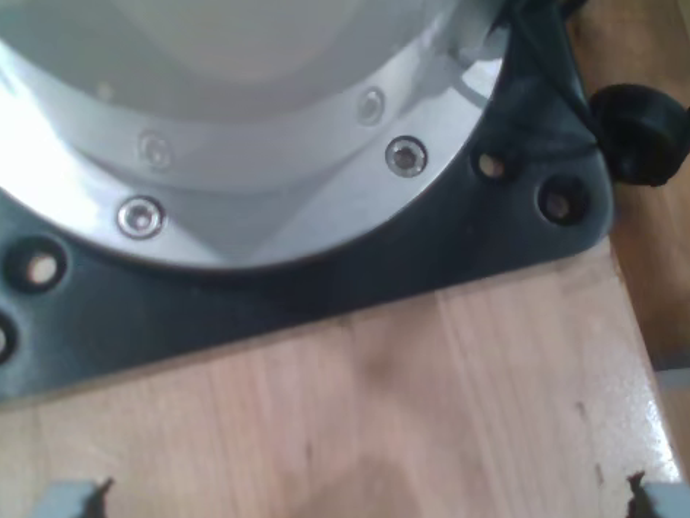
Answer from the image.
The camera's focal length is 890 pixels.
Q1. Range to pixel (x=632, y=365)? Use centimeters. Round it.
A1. 20 cm

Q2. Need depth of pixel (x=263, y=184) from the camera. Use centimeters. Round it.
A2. 14 cm

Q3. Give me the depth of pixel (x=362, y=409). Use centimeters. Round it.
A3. 19 cm

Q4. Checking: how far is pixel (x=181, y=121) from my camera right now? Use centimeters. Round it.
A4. 11 cm

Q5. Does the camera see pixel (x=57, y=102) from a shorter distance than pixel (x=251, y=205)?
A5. yes

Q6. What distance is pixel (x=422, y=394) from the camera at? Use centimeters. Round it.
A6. 19 cm

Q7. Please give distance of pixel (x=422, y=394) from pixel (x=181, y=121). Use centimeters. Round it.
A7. 10 cm

